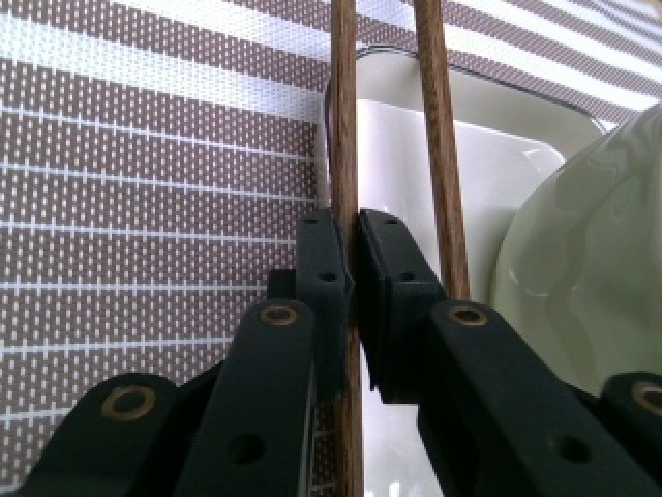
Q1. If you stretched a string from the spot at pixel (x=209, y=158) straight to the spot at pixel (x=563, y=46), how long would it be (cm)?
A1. 19.7 cm.

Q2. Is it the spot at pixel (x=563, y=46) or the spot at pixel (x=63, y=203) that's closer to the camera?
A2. The spot at pixel (x=63, y=203).

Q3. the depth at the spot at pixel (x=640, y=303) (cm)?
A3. 9.1 cm.

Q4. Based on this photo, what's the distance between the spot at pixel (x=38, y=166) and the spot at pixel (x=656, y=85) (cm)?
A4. 32.3 cm.

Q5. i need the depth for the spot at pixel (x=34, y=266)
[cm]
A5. 9.0 cm.

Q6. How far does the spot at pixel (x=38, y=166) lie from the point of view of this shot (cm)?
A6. 9.4 cm.

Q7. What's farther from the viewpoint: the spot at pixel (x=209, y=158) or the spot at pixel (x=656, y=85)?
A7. The spot at pixel (x=656, y=85).

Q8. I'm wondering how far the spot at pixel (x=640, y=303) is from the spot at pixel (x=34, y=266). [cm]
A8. 12.3 cm.

